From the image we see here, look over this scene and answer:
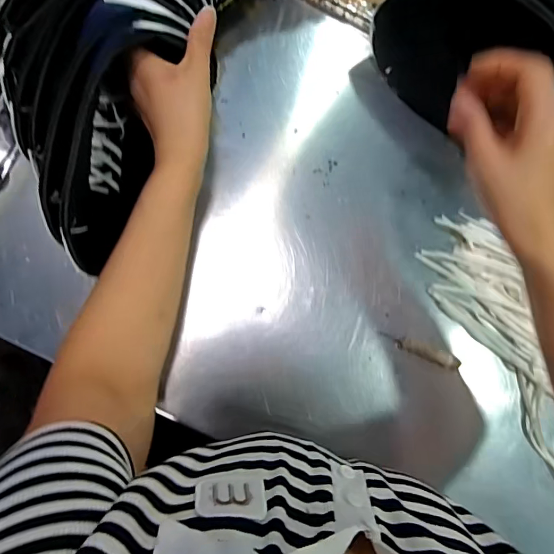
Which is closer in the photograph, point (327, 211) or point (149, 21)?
point (149, 21)

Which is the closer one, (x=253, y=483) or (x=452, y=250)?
(x=253, y=483)

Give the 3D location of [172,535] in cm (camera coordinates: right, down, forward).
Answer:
(-5.0, 12.4, 20.1)

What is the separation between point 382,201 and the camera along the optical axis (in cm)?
48.6

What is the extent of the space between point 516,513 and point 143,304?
1.456 ft

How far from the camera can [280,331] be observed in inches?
18.64

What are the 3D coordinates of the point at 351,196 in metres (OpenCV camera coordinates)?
(0.085, -0.092, 0.483)

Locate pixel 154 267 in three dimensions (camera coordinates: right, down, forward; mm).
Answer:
(-103, -8, 355)

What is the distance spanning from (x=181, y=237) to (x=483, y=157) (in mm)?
247

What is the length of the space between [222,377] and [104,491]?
0.779ft

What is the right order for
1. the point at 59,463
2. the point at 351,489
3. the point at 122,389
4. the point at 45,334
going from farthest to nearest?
the point at 45,334 → the point at 122,389 → the point at 351,489 → the point at 59,463

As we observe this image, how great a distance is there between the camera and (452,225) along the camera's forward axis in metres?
0.485

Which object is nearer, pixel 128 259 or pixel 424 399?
pixel 128 259

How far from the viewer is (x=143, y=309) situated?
353mm

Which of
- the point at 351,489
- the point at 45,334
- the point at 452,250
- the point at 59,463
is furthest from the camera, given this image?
the point at 452,250

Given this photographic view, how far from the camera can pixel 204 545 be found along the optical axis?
0.628ft

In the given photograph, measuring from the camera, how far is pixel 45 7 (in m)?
0.346

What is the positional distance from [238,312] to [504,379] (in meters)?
0.308

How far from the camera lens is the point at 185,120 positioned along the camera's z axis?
34.9 centimetres

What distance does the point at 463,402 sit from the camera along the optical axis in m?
0.482

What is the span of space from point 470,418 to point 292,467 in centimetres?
29.2

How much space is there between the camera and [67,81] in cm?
32.1

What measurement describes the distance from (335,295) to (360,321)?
0.129 ft
